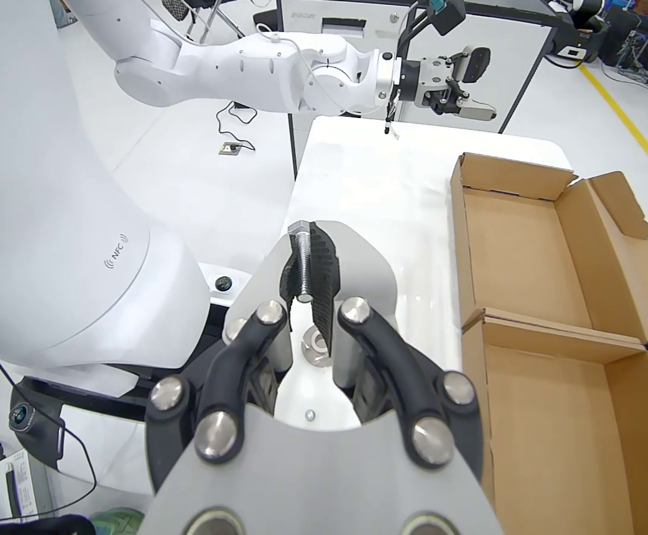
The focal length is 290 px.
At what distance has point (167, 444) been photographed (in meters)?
0.063

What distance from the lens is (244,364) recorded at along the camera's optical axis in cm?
7.5

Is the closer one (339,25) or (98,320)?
(98,320)

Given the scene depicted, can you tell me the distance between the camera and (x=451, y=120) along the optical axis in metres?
0.881

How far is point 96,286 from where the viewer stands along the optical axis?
0.915 ft

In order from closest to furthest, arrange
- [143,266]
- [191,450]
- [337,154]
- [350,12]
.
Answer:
[191,450] < [143,266] < [337,154] < [350,12]

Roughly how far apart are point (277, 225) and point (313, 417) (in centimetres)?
112.8

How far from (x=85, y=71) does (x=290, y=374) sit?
3.298 m

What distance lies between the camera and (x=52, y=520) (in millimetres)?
659

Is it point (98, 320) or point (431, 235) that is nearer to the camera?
point (98, 320)

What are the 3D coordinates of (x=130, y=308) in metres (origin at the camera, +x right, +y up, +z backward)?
(-0.213, -0.045, -0.317)

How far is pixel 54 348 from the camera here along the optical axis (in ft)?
0.908

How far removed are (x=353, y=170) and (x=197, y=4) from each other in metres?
2.354

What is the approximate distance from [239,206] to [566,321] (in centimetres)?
137.2

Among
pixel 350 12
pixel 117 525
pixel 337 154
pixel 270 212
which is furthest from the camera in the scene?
pixel 270 212

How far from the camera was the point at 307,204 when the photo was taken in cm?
51.2

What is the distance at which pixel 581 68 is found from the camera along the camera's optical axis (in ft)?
7.694

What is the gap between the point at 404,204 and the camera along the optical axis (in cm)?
51.9

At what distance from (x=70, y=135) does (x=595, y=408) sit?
2.135 feet

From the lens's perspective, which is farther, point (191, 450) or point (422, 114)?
point (422, 114)

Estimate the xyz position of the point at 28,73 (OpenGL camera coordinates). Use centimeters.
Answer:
(-20.1, 13.1, -17.0)

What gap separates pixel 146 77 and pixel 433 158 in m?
0.538

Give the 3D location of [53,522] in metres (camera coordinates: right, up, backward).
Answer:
(-0.643, -0.613, -0.656)
